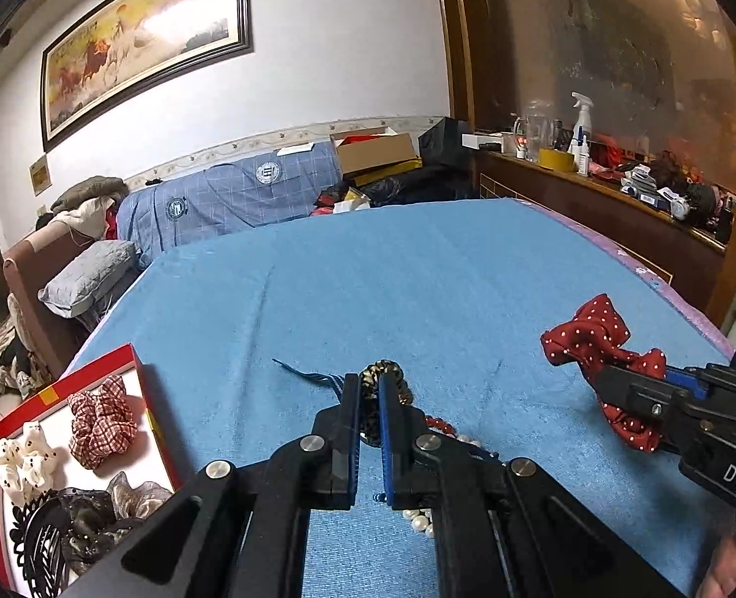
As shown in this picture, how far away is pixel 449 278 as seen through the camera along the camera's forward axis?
0.373m

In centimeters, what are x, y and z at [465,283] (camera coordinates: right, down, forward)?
(11.9, -2.0, 36.0)

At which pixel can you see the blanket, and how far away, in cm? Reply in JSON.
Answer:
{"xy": [423, 279], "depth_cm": 37.3}

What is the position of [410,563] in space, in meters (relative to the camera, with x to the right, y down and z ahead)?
(0.023, 0.144, 0.118)

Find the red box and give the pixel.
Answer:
(104, 364)

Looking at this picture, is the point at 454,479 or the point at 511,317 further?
the point at 511,317

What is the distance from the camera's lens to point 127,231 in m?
1.401

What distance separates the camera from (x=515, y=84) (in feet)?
3.481

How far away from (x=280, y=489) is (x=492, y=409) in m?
0.188

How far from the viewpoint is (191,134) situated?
1471 mm

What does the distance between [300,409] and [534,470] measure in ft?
0.628

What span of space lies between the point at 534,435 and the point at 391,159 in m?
1.286

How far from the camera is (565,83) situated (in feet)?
2.397

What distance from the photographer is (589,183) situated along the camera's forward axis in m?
0.553

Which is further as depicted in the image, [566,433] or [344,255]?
[344,255]

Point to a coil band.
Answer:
(385, 366)

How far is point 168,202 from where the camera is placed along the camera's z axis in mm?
1419

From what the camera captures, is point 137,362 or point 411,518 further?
point 137,362

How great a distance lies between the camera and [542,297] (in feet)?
1.050

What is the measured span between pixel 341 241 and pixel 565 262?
1.185ft
